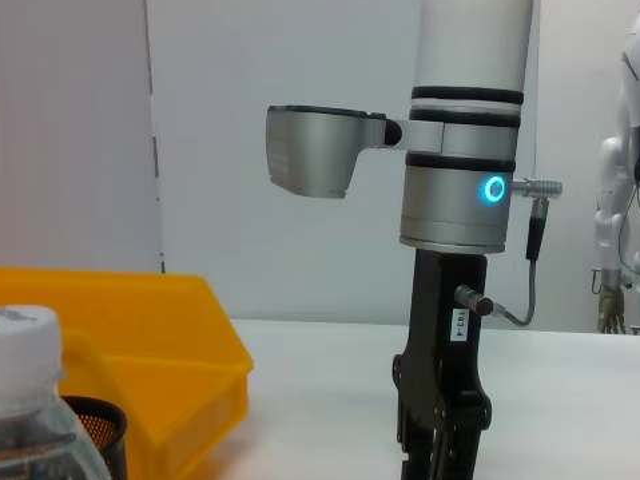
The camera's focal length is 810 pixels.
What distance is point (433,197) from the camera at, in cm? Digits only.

38.3

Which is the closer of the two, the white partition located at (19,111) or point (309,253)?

white partition located at (19,111)

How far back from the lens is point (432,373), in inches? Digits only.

15.9

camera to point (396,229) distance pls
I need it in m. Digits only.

0.860

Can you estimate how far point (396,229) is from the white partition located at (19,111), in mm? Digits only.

387

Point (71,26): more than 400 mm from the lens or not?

Yes.

